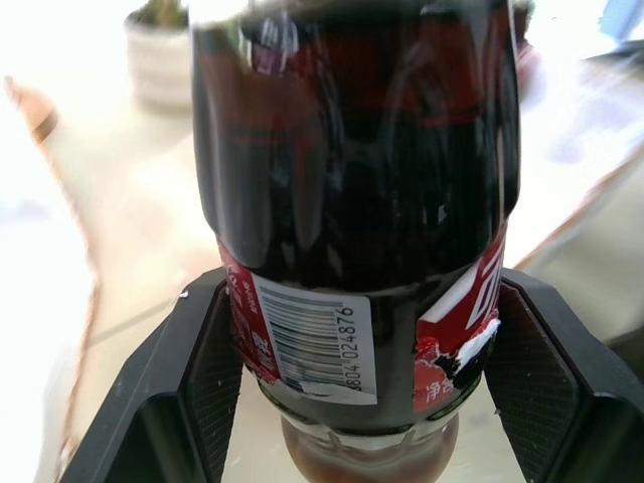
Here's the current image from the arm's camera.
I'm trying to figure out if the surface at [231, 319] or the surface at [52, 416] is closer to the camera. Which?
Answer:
The surface at [231, 319] is nearer.
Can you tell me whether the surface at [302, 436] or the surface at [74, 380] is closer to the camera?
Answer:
Pretty sure it's the surface at [302, 436].
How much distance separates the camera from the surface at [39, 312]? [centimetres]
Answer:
That's 23.9 centimetres.
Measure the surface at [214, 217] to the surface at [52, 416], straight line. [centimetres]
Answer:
My estimate is 20.5 centimetres.
